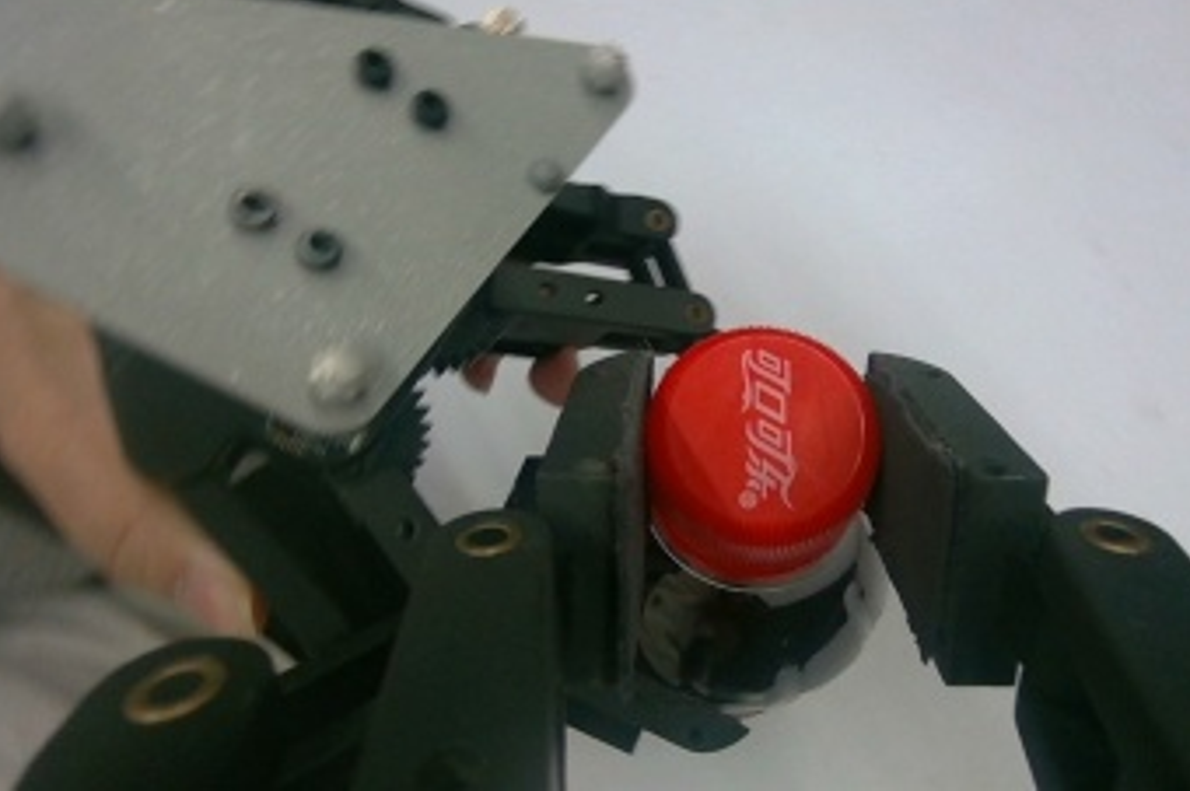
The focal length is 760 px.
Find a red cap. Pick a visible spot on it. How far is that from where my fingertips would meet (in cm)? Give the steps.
Where the fingertips would meet: pixel (751, 414), depth ≈ 11.2 cm
Red cap: pixel (761, 421), depth ≈ 8.9 cm
Ahead = object depth - fingertip depth = 8.9 - 11.2 = -2.3 cm
Right of the fingertips ≈ -0.1 cm
Down from the fingertips ≈ -0.1 cm
Straight-line distance = √(ahead² + right² + down²) = √((-2.3)² + (-0.1)² + (-0.1)²) = 2.3 cm
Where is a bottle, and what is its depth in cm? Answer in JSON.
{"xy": [761, 607], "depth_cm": 12.0}
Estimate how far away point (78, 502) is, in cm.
12.5
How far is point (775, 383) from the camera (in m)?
0.091
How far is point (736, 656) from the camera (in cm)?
12.4
